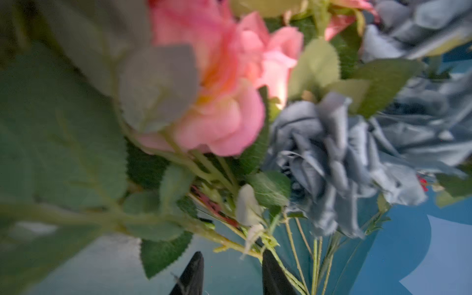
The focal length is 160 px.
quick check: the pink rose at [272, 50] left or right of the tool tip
Right.
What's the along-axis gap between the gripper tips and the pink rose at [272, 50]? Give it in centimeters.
About 3.2 cm.
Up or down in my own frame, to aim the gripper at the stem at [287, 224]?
Down.
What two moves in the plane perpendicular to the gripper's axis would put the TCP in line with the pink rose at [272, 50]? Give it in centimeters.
Right 1.9 cm; up 9.6 cm.
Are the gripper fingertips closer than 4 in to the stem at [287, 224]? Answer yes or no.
No.
